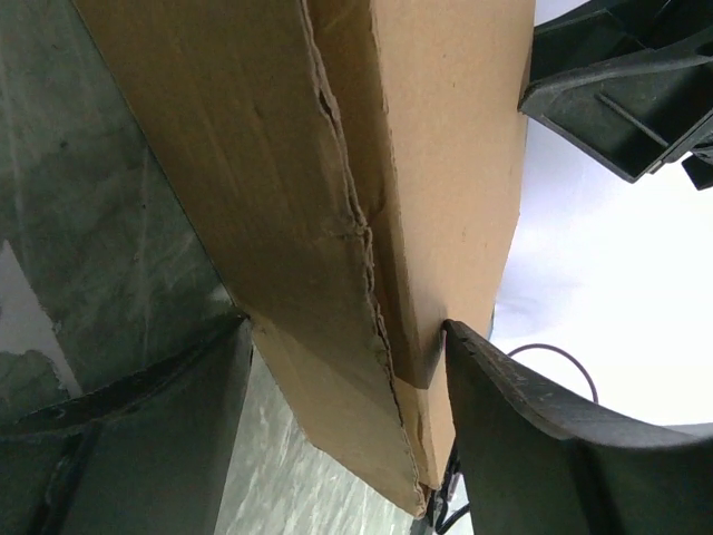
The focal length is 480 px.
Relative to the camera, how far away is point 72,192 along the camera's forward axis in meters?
0.095

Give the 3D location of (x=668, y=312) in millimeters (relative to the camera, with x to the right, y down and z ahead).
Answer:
(463, 67, 696)

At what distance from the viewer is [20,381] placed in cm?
9.2

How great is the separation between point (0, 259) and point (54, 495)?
0.048 metres

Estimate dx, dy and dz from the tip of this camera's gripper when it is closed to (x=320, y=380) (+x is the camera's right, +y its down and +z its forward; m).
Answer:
(-0.009, 0.018, 0.005)

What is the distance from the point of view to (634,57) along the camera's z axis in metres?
0.211

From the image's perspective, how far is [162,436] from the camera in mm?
84

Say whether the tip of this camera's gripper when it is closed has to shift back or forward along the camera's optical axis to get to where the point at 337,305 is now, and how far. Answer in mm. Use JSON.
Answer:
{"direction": "back", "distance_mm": 33}

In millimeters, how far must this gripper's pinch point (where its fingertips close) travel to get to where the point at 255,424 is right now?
56

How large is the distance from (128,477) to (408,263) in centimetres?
6.5

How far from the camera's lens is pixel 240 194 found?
10.6cm

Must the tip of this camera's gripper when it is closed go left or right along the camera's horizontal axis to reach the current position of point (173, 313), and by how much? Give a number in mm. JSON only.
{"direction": "left", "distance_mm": 45}

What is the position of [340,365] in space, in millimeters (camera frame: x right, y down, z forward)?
(-5, 28, 139)

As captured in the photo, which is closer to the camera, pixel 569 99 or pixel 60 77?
pixel 60 77

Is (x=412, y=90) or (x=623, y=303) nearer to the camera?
(x=412, y=90)

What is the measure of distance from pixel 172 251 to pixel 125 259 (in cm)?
1.4

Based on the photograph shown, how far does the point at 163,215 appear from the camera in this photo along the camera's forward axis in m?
0.118

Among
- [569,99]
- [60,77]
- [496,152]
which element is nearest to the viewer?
[60,77]

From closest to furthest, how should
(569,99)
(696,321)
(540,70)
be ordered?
(569,99) < (540,70) < (696,321)

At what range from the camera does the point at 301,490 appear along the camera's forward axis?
0.219 meters

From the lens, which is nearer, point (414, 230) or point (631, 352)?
point (414, 230)

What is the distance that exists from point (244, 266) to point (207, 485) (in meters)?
0.054

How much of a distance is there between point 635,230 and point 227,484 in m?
0.672

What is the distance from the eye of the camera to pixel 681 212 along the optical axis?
62.3 cm

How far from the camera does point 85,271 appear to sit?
0.331 ft

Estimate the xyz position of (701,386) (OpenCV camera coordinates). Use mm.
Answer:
(539, 186, 731)
